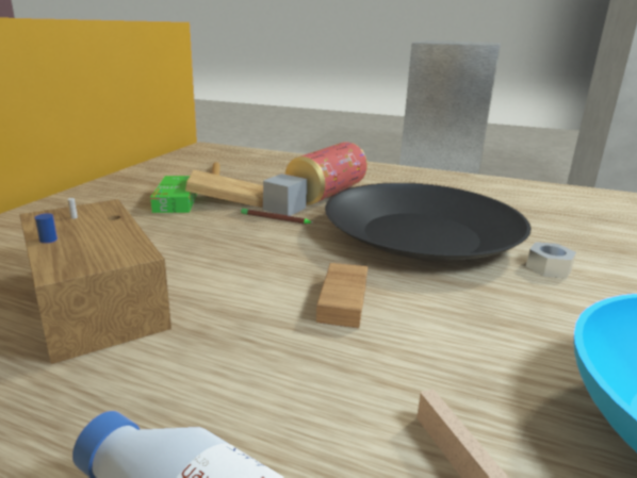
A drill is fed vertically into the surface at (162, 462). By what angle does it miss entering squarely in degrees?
13°

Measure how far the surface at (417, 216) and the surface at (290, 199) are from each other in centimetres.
16.3 centimeters

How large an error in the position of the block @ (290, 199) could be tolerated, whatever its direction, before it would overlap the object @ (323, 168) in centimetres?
0.6 centimeters

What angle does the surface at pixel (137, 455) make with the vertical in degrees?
59°

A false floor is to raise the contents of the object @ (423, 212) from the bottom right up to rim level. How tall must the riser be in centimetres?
2.7 centimeters

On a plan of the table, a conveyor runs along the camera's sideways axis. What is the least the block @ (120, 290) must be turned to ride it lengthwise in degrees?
56°

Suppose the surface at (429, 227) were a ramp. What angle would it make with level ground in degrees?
0°

